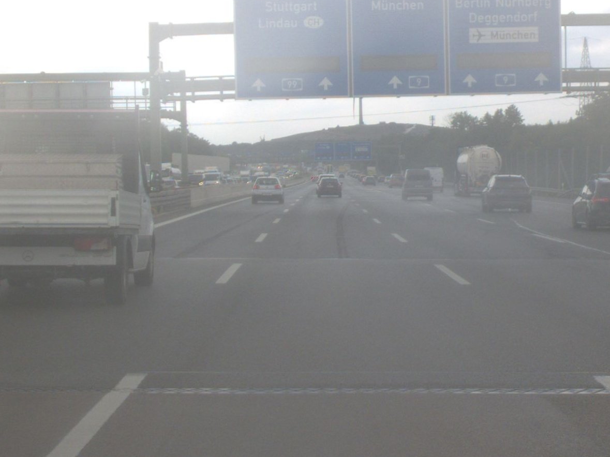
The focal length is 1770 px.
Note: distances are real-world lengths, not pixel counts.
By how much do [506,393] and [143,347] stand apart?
13.3 feet

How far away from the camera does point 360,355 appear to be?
47.6 ft

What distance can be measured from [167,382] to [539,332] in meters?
5.09

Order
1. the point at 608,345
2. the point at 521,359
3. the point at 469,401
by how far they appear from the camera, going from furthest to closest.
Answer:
the point at 608,345, the point at 521,359, the point at 469,401

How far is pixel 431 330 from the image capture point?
17.0 metres

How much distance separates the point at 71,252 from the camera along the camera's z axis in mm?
18222

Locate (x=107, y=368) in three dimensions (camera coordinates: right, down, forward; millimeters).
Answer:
(-1524, 1073, 13753)

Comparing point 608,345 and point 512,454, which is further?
point 608,345

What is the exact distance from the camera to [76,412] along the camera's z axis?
11.1 m

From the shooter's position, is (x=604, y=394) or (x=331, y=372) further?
(x=331, y=372)

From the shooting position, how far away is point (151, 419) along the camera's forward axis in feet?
35.1

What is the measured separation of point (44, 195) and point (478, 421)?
8064 millimetres

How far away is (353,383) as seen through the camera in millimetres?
12812

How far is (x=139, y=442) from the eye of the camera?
986cm

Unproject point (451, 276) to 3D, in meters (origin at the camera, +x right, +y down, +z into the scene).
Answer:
(2.12, 0.69, 25.61)

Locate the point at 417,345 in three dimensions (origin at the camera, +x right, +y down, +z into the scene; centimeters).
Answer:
(97, 100, 1531)

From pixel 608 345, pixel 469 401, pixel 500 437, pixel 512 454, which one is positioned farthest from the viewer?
pixel 608 345

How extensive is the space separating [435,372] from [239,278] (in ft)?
39.6

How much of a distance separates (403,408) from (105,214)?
23.9 feet

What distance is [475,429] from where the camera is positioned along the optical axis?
10.4 meters

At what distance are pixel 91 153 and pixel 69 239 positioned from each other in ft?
6.32

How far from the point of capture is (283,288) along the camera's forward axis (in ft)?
75.5

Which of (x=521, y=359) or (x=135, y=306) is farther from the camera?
(x=135, y=306)
